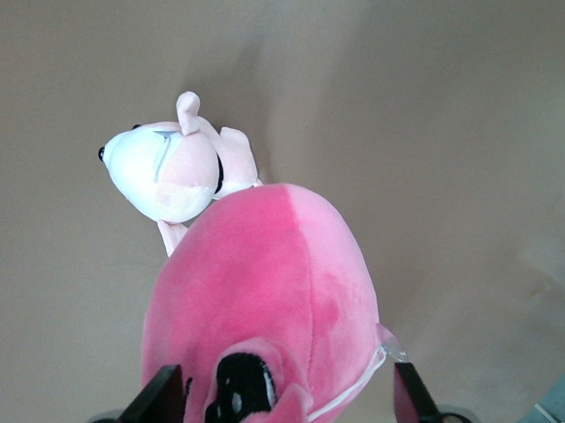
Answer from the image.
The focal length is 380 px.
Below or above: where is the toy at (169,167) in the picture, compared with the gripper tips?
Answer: above
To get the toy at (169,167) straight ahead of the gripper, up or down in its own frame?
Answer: up
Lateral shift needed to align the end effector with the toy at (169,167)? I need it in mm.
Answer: 123 millimeters to the left
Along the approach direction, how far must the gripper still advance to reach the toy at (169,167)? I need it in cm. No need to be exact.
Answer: 21 centimeters
